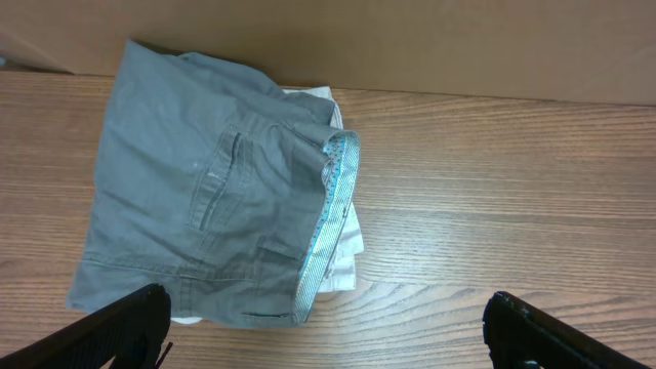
Can you estimate how wide the grey cloth actually is?
A: 0.261 m
B: 0.507 m
C: 0.134 m
=> A
Please tell me the depth of the grey cloth as seen from the camera.
A: 0.358 m
B: 0.777 m
=> A
